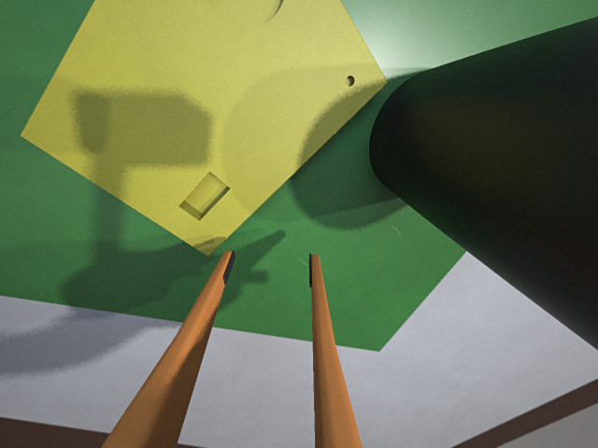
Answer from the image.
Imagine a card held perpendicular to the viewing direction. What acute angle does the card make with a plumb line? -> 61 deg
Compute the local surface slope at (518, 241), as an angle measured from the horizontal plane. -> 89 deg
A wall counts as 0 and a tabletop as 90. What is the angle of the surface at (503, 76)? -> 2 deg
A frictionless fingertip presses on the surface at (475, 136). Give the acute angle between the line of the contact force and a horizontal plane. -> 1 deg
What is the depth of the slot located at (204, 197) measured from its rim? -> 1 cm
